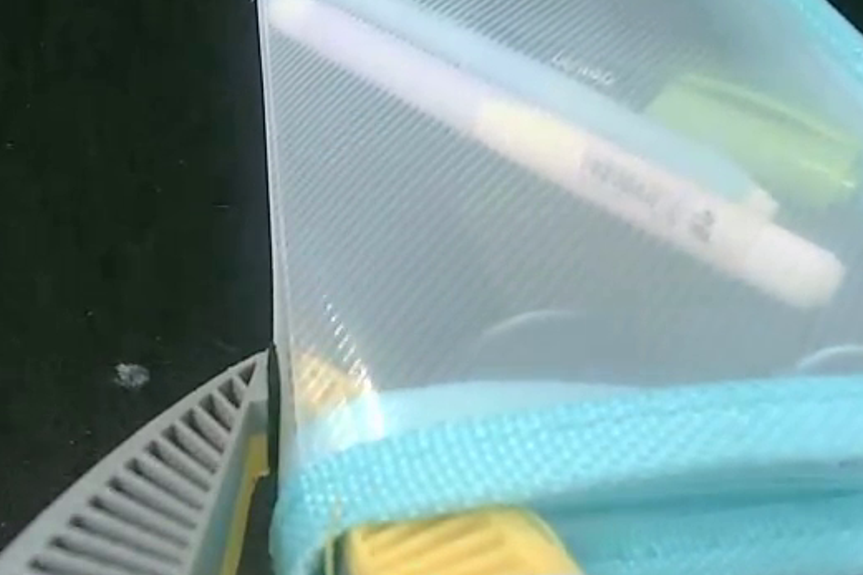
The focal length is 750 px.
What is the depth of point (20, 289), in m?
0.275
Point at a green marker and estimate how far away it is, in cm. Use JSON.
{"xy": [807, 164], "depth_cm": 17.9}
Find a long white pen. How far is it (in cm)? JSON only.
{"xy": [615, 181], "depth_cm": 17.9}
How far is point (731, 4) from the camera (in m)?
0.220
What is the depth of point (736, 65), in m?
0.205
